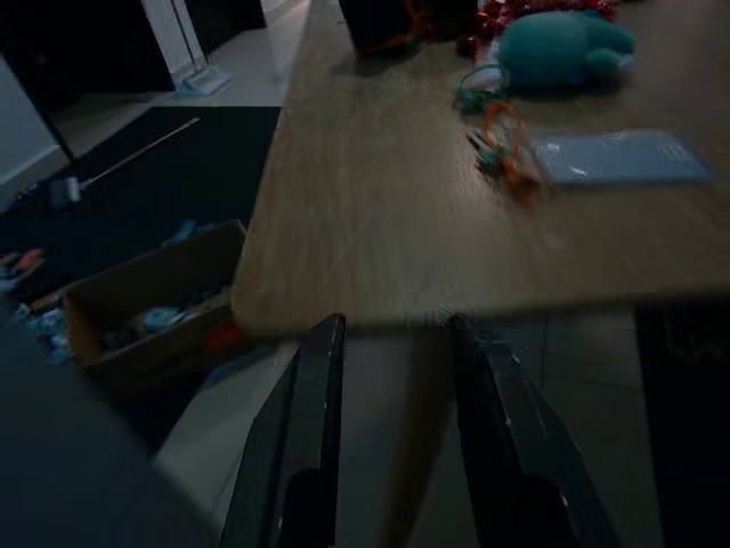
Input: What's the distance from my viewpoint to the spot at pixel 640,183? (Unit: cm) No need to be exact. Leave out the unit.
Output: 24
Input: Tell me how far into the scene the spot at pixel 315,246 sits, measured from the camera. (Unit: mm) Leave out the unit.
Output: 235
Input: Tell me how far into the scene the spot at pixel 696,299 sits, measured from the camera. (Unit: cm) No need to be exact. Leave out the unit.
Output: 19
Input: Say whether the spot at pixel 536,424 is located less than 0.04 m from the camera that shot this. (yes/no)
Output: no
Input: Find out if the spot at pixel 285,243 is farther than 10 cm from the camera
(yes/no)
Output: yes
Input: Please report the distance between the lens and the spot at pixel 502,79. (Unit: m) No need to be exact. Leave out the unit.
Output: 0.35
